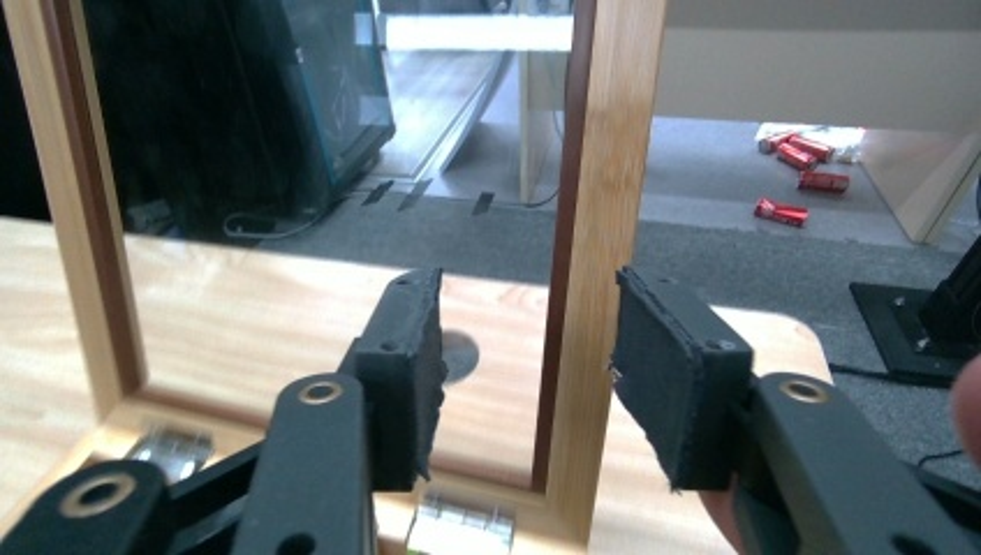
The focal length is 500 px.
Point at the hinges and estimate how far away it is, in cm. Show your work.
Location: (463, 521)
Endpoints: (412, 524), (512, 524)
Apparent size = 512 - 412 = 100 px
Actual size ≈ 3.8 cm
Distance = focal length × actual size / apparent size = 500 × 3.8 / 100 = 19.0 cm
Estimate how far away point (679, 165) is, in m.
1.860
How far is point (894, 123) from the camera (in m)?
1.310
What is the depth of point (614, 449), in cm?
29.1
